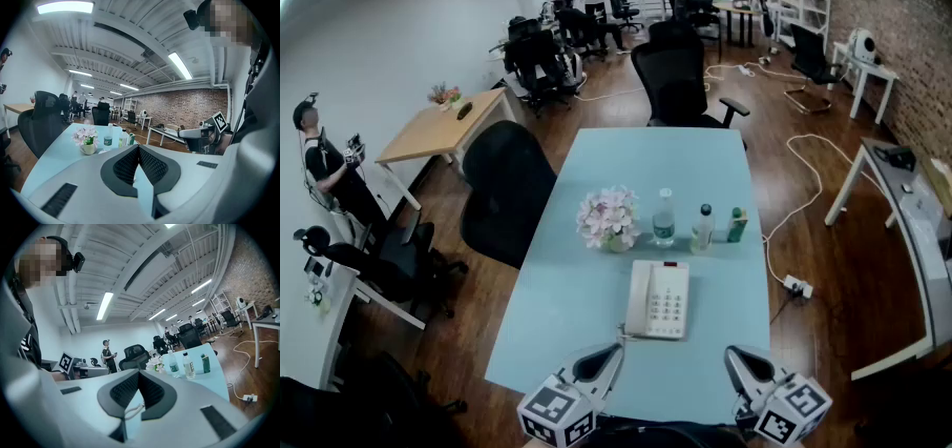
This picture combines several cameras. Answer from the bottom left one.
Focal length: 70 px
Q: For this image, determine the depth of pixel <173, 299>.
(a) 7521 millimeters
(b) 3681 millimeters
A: b
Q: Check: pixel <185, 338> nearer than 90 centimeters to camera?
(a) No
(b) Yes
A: a
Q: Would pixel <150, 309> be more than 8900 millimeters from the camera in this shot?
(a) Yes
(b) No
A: b
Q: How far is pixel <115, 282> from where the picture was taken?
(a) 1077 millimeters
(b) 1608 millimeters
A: b
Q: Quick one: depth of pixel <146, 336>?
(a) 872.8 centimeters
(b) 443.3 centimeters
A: b
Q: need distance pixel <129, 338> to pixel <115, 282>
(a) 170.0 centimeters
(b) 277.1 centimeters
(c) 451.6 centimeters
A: b
